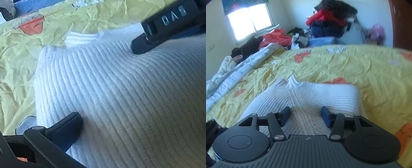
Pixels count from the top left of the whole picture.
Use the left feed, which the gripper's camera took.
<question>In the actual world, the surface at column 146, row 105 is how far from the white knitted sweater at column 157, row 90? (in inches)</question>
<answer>0.6</answer>
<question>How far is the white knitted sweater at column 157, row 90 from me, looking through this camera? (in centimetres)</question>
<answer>14.2</answer>
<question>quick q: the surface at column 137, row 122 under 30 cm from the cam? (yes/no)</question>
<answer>yes</answer>
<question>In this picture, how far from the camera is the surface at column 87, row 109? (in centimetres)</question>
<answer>14.8</answer>
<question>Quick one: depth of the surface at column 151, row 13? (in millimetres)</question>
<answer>405</answer>
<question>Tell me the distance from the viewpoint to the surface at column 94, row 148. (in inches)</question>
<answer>5.0</answer>
